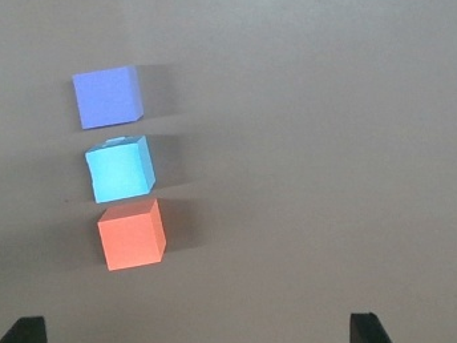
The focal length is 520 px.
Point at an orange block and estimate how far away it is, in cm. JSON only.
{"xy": [130, 226], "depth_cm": 58.8}
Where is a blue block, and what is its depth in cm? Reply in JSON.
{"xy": [118, 161], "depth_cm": 56.6}
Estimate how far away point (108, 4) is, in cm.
60.0
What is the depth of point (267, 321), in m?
0.68
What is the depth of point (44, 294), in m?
0.66
